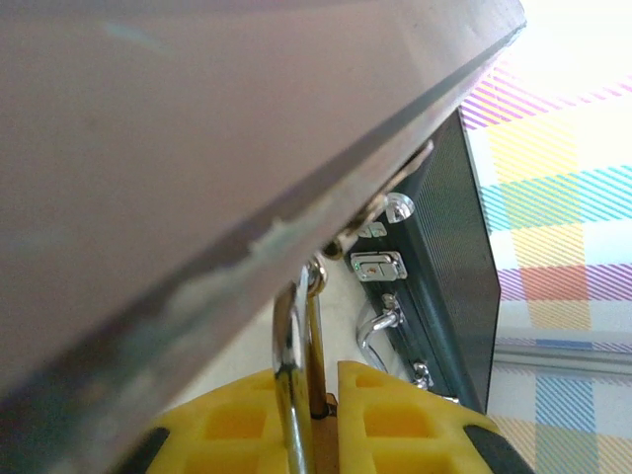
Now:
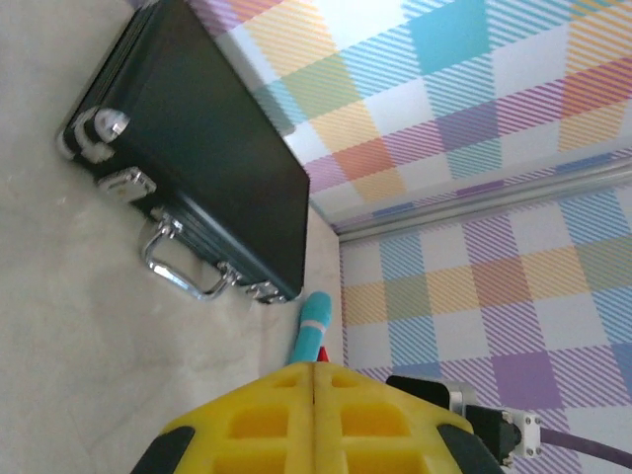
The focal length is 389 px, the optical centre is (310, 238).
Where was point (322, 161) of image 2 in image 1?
[504, 273]
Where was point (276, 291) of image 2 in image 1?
hidden
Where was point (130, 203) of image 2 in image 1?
[364, 283]
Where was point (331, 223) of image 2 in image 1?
hidden
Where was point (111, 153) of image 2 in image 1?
[384, 233]
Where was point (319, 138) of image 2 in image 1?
[514, 250]
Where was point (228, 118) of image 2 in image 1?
[463, 217]
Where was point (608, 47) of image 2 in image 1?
out of view
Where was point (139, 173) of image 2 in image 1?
[397, 258]
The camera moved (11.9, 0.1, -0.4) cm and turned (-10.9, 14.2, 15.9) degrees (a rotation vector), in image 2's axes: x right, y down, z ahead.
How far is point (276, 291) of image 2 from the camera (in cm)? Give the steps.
Same point in image 1: hidden, so can't triangulate
Estimated depth ~ 44.9 cm
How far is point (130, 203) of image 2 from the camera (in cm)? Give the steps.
Same point in image 1: (364, 283)
Lens distortion: small
Corrected for the turn = (364, 283) rotated by (10.9, -14.2, -15.9) degrees = (268, 206)
Disparity in x = 268 - 130 = 138 px
Pixels from centre = 268 - 310 = -42 px
Depth = (focal length * move right - pixels from centre * move ahead) / disparity = (389 * 11.9 - (-42) * (-0.4)) / 138 = (4629.1 - 16.8) / 138 = 4612.3 / 138 = 33.4 cm
